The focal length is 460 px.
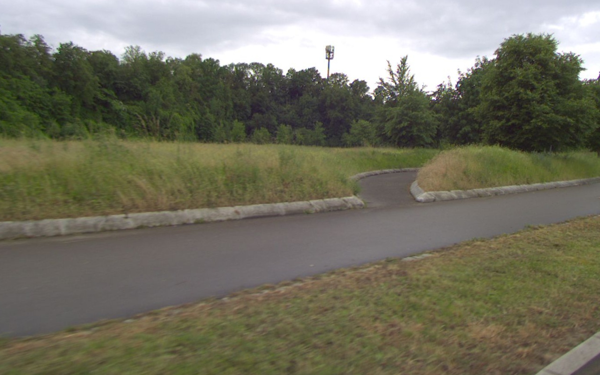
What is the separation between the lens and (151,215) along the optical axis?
26.1ft

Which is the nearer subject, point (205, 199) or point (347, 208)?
point (205, 199)

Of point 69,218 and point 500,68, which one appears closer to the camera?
point 69,218

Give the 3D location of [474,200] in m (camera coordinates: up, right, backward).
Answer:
(-0.35, 4.84, -12.75)

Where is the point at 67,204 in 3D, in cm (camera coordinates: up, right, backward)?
(-25, -372, -754)

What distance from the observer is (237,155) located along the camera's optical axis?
11.0 meters

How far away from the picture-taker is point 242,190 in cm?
943

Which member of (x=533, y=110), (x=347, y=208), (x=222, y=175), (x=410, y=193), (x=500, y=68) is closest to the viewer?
(x=222, y=175)

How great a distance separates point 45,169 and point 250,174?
12.5ft

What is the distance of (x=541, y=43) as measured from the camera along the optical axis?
2539 cm

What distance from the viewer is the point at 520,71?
25211 millimetres

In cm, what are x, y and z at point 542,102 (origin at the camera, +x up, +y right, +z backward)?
(457, 1350, -2519)

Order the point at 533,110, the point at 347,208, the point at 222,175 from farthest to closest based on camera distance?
the point at 533,110, the point at 347,208, the point at 222,175

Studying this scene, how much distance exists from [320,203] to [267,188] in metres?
1.21

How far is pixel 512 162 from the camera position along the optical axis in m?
18.9

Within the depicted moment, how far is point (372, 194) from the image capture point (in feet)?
47.1

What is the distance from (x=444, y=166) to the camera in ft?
50.1

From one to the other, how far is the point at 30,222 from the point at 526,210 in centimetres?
1028

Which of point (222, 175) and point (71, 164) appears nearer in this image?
point (71, 164)

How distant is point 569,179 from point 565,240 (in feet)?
50.5

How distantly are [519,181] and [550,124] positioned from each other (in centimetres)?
896

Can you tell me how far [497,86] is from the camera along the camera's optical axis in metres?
27.6

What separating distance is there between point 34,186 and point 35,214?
0.63 metres
